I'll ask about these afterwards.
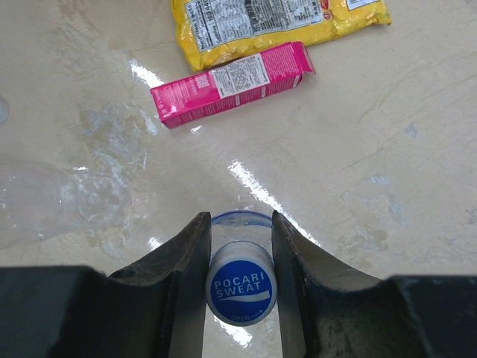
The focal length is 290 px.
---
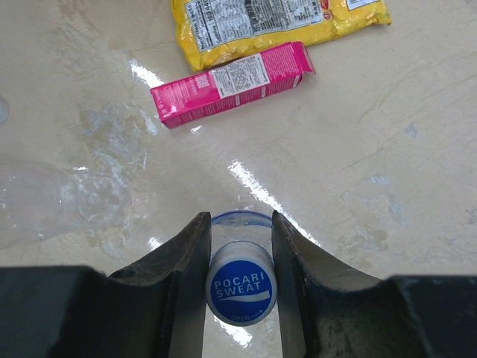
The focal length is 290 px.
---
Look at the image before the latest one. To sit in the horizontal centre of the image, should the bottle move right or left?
Right
